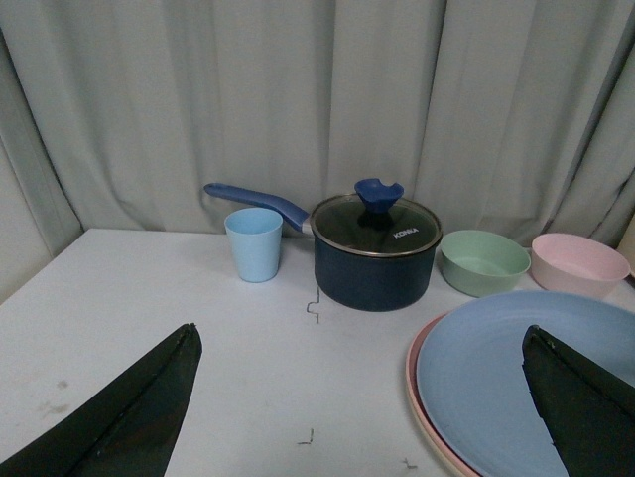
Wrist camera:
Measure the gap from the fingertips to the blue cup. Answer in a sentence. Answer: Distance is 42.4 centimetres.
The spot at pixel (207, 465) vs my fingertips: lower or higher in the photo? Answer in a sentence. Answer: The spot at pixel (207, 465) is lower in the photo.
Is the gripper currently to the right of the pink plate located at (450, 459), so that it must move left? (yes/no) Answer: No.
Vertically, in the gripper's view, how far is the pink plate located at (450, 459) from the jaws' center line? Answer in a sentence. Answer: Moving 23.4 centimetres down aligns it.
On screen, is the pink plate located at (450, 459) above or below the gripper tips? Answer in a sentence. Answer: The pink plate located at (450, 459) appears below the gripper tips in the shot.
